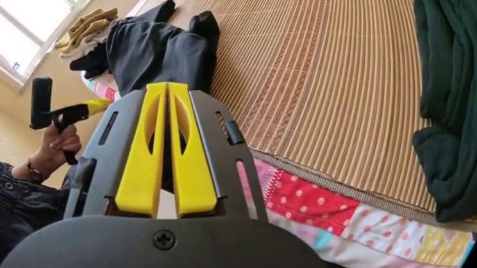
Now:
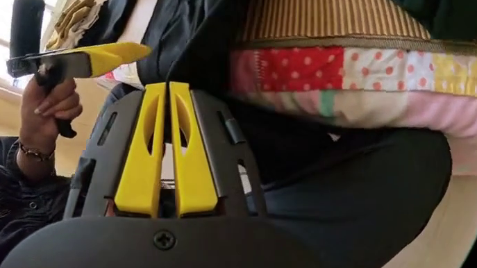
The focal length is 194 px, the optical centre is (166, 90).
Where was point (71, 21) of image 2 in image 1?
[86, 30]
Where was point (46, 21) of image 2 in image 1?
[64, 14]
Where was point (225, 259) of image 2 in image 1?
on the gripper
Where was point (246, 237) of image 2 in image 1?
on the gripper
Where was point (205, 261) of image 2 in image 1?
on the gripper
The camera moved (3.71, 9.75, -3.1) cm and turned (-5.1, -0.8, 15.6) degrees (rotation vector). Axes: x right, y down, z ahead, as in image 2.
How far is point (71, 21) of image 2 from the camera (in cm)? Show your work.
Same point in image 1: (86, 30)
Lens distortion: too large to triangulate
Estimated depth ≈ 88.2 cm
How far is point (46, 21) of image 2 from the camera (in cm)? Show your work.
Same point in image 1: (64, 14)
Lens distortion: too large to triangulate
Estimated depth ≈ 176.9 cm
